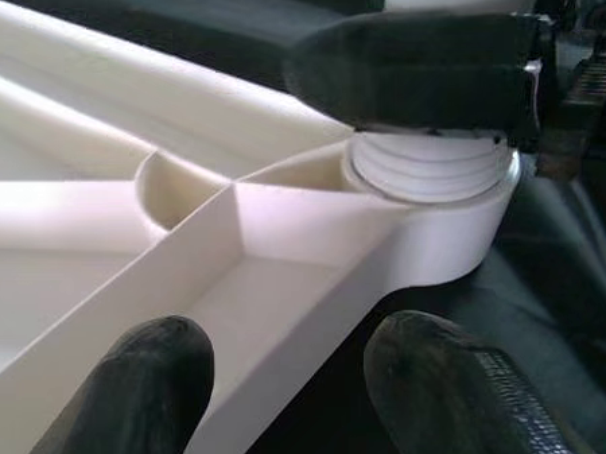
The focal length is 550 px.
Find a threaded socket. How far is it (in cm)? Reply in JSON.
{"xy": [432, 169], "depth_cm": 15.5}
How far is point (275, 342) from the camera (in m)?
0.14
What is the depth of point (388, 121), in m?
0.13
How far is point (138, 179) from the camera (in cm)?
17.6
